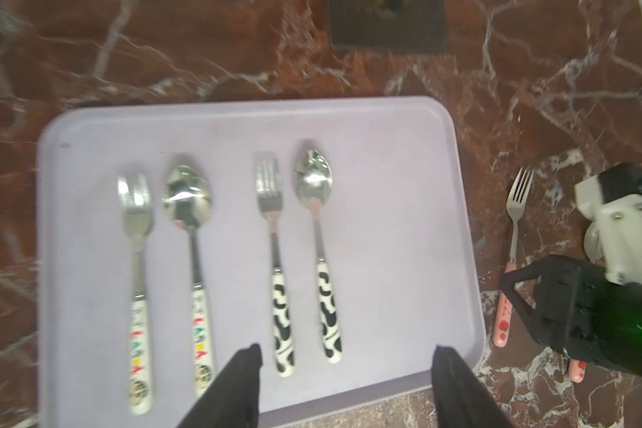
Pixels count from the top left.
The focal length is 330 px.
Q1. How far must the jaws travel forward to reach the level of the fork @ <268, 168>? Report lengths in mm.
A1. 227mm

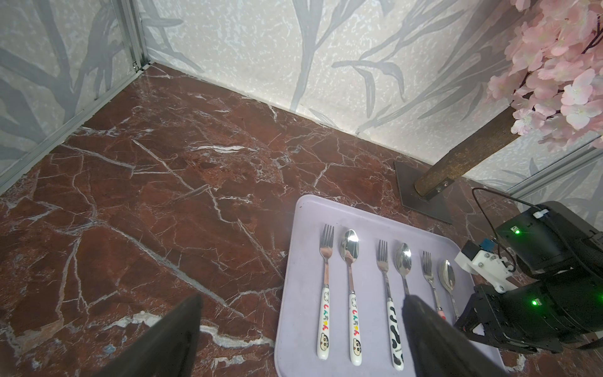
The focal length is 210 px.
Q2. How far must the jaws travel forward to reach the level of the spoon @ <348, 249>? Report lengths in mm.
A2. 217mm

